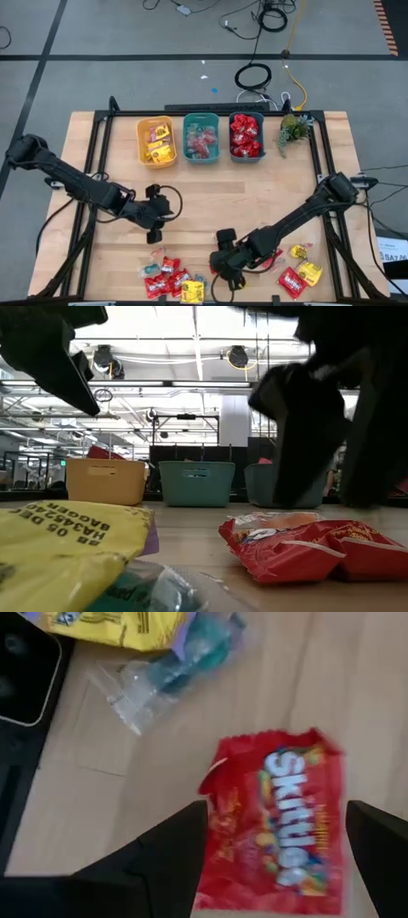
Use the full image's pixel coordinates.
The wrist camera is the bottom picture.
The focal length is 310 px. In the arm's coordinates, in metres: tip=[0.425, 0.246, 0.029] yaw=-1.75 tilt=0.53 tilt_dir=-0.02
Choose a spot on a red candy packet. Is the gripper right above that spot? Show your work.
Red candy packet: at (274, 835)
Spot straight below the gripper: (277, 808)
Error right in the image: about -0.001 m
Error up in the image: about -0.010 m
Image right, in the arm's axes = (cos(yaw), sin(yaw)) = (cos(-1.75), sin(-1.75)) = (-0.178, -0.984)
Image up, in the arm's axes = (-sin(yaw), cos(yaw)) = (0.984, -0.178)
Move = error right * image right + error up * image up = -0.001 * (-0.178, -0.984) + (-0.010) * (0.984, -0.178) = (-0.010, 0.003) m
Goal = tip + move = (0.425, 0.246) + (-0.010, 0.003) = (0.415, 0.249) m
Length of the move = sqrt((-0.010)^2 + 0.003^2) = 0.010 m
Lined up (within 0.02 m)? 0.010 < 0.02, so yes
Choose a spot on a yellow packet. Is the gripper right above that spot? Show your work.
Yellow packet: at (121, 612)
Spot straight below the gripper: (277, 808)
Error right in the image: about -0.063 m
Error up in the image: about 0.081 m
Image right, in the arm's axes = (cos(yaw), sin(yaw)) = (cos(-1.75), sin(-1.75)) = (-0.178, -0.984)
Image up, in the arm's axes = (-sin(yaw), cos(yaw)) = (0.984, -0.178)
Move = error right * image right + error up * image up = -0.063 * (-0.178, -0.984) + 0.081 * (0.984, -0.178) = (0.091, 0.048) m
Goal = tip + move = (0.425, 0.246) + (0.091, 0.048) = (0.516, 0.294) m
Length of the move = sqrt(0.091^2 + 0.048^2) = 0.103 m
Lined up (within 0.02 m)? 0.103 >= 0.02, so no
